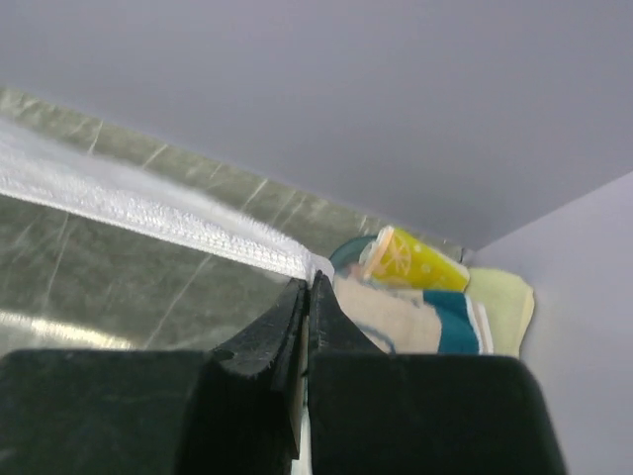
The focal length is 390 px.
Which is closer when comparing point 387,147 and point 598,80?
point 598,80

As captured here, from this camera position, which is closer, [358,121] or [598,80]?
[598,80]

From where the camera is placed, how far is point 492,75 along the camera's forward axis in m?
0.340

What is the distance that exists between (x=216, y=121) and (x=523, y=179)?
0.383 metres

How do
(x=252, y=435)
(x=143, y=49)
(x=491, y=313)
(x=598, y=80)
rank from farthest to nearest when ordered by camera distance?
(x=491, y=313), (x=143, y=49), (x=598, y=80), (x=252, y=435)

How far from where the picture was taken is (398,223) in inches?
24.13

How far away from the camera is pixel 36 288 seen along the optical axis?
0.448 m

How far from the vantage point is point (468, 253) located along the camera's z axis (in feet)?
2.086

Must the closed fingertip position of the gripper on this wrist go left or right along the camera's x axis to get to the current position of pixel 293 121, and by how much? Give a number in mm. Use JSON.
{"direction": "left", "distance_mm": 31}

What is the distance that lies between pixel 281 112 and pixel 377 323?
0.259 meters

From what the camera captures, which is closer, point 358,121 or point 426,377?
point 426,377

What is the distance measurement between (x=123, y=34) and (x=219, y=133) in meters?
0.153

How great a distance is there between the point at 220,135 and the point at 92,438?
1.724 ft

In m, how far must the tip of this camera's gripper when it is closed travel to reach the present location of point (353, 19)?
0.268

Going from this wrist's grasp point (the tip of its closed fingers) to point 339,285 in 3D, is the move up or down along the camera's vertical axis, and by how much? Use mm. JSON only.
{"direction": "down", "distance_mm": 31}

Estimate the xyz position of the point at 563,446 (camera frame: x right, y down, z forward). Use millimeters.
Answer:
(234, 207, 376)

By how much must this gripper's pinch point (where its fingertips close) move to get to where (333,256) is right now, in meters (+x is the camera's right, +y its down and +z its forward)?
(0.017, 0.007, 0.326)

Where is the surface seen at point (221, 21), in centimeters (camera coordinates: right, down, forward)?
(-9.6, -19.9, 35.8)

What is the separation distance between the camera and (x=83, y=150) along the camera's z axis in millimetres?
520

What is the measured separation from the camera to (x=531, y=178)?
0.449m

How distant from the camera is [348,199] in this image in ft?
1.937

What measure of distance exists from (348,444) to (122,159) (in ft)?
1.925

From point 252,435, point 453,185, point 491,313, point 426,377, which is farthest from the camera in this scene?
point 453,185

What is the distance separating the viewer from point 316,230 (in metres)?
0.573

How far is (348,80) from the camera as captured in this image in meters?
0.385

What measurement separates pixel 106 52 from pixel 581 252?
57.7 centimetres

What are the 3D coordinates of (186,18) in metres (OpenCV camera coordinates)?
(-0.130, -0.205, 0.363)
